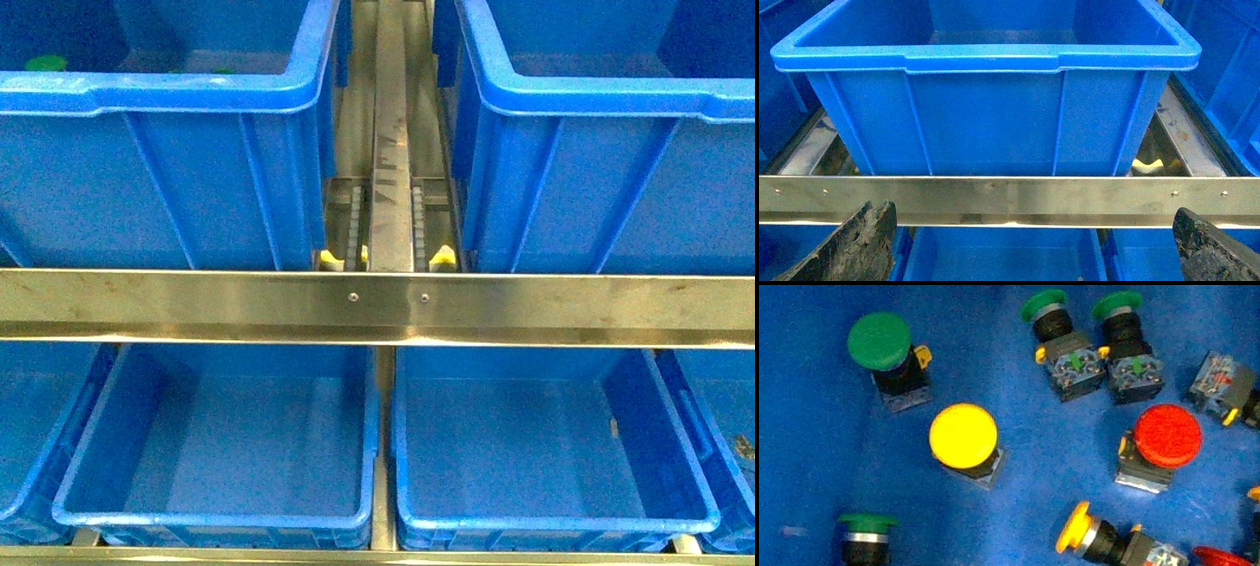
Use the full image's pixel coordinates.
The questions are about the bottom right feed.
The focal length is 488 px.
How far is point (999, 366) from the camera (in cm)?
36.9
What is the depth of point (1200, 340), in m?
0.379
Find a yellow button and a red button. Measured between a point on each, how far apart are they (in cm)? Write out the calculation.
Yellow button: pixel (964, 435), depth ≈ 27.2 cm
Red button: pixel (1167, 435), depth ≈ 27.5 cm
Gap across the image ≈ 11.4 cm
Depth gap = 27.5 - 27.2 = 0.3 cm
Total distance = √(gap across the image² + depth gap²) = √(11.4² + 0.3²) = 11.4 cm
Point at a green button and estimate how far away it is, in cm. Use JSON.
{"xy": [879, 341], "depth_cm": 28.5}
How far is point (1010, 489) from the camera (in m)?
0.339
